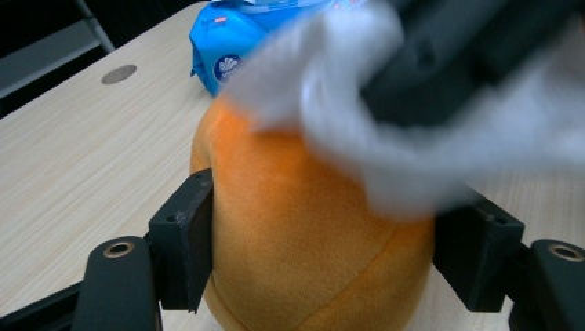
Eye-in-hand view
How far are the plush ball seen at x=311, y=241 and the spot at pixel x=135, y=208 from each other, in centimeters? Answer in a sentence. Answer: As the crow flies, the plush ball seen at x=311, y=241 to the spot at pixel x=135, y=208 is 21 cm.
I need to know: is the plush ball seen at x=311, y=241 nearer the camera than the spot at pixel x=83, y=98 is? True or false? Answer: True.
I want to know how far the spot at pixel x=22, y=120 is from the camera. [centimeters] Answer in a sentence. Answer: The distance between the lens and the spot at pixel x=22, y=120 is 37 cm.
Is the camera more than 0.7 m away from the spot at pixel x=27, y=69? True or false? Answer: True.
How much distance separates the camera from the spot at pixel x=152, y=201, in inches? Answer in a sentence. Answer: Relative to the camera, the spot at pixel x=152, y=201 sits at a depth of 9 in.
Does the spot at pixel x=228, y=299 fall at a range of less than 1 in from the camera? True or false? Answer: False.
